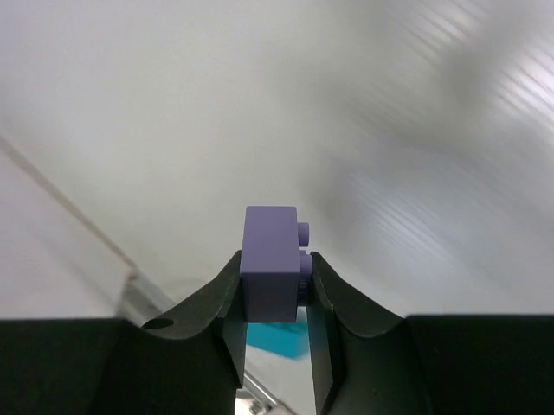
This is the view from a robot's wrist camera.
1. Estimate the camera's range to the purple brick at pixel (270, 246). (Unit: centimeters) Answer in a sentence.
Along the camera's viewing axis, the purple brick at pixel (270, 246) is 11.4cm out.
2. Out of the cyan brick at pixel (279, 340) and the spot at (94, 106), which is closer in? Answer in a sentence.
Looking at the cyan brick at pixel (279, 340) and the spot at (94, 106), the camera sits closer to the cyan brick at pixel (279, 340).
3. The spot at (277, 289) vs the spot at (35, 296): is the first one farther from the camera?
no
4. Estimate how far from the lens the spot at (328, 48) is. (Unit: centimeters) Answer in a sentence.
The spot at (328, 48) has a depth from the camera of 19.4cm.
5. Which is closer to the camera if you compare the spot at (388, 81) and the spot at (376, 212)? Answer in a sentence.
Between the spot at (388, 81) and the spot at (376, 212), the one more in the foreground is the spot at (388, 81).
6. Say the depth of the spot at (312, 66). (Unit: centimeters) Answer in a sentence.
The spot at (312, 66) is at a depth of 20.1cm.
